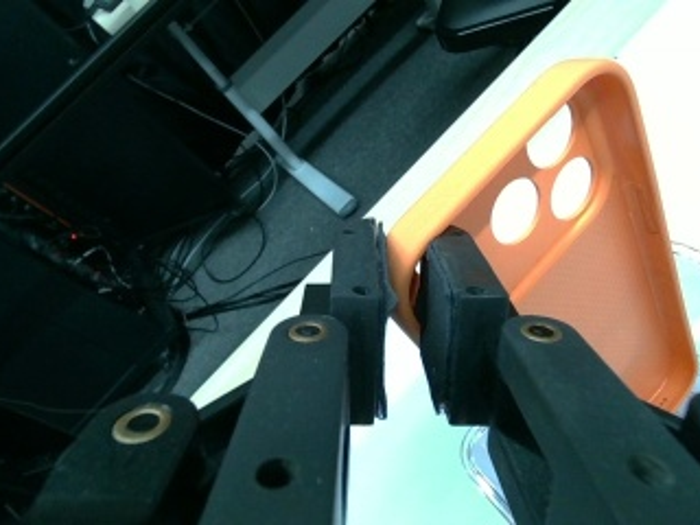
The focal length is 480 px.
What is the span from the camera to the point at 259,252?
154.9cm

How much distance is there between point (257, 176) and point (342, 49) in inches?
27.49

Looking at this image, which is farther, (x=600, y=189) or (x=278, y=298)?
(x=278, y=298)

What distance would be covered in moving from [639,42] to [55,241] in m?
1.675

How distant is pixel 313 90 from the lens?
1963 millimetres

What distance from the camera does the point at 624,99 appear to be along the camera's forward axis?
0.374 ft

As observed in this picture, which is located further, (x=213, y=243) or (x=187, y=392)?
(x=213, y=243)

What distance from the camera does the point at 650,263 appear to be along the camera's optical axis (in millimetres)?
159

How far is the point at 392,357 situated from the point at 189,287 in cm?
148.3

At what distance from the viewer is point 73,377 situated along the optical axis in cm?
128.4

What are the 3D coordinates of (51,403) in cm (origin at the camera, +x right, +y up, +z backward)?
(-78.1, -37.0, -126.8)

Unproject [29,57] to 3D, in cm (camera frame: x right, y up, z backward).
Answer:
(-75.2, 48.1, -113.9)

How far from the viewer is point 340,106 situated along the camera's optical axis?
178.3 cm

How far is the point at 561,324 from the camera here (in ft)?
0.248

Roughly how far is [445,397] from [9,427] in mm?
1335

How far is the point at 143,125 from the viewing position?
135.9cm

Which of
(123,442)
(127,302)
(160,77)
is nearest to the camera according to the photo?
(123,442)

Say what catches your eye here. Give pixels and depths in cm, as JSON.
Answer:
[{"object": "orange phone case", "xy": [582, 239], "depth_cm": 14.6}]
